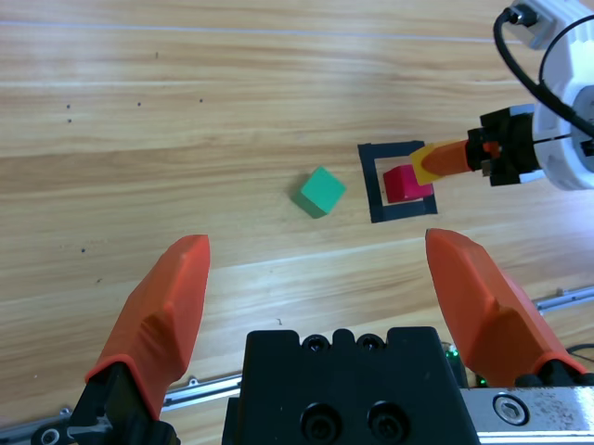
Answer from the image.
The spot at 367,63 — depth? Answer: around 0.49 metres
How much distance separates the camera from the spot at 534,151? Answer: around 0.28 metres
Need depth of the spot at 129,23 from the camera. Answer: around 0.41 metres
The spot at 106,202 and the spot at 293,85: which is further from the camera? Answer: the spot at 293,85
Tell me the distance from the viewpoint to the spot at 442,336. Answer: around 0.46 metres
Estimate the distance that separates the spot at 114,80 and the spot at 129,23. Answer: around 0.07 metres
